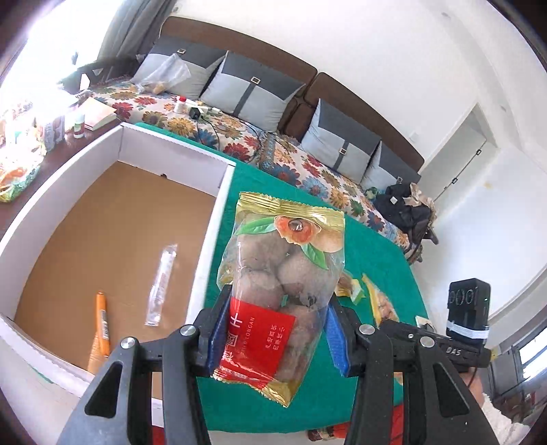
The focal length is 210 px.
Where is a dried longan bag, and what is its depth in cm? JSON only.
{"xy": [282, 263], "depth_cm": 9.9}
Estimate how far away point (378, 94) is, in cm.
126.4
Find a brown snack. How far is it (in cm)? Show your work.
Location: (259, 288)
Edge pixels: (233, 280), (283, 295)
Span in pixels = √((283 - 233)² + (295 - 280)²) = 52 px
Real span ≈ 2.4 cm
Distance from the camera = focal length × real span / span in pixels = 210 × 2.4 / 52 = 9.7 cm
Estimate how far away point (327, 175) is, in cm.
130.2
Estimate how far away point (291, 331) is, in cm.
9.4
